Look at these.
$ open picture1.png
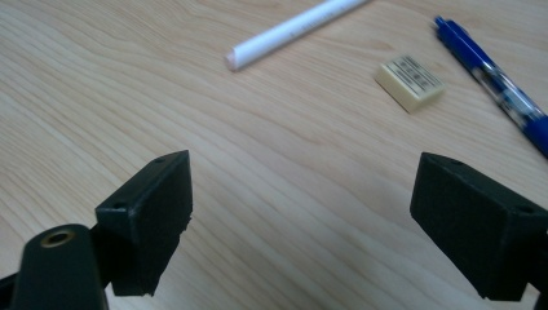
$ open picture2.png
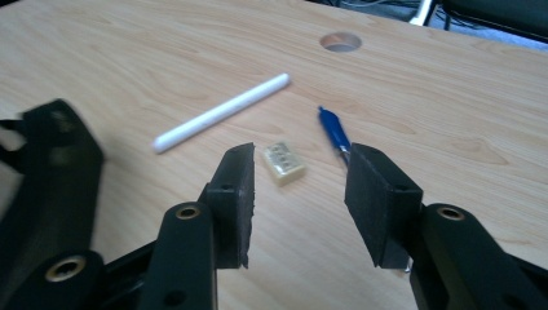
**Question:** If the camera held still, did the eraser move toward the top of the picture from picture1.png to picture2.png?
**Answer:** no

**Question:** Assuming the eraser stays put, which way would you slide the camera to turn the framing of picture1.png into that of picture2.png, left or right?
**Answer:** right

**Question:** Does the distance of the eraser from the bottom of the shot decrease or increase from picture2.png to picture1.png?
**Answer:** increase

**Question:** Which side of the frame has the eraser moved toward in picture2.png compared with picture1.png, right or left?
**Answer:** left

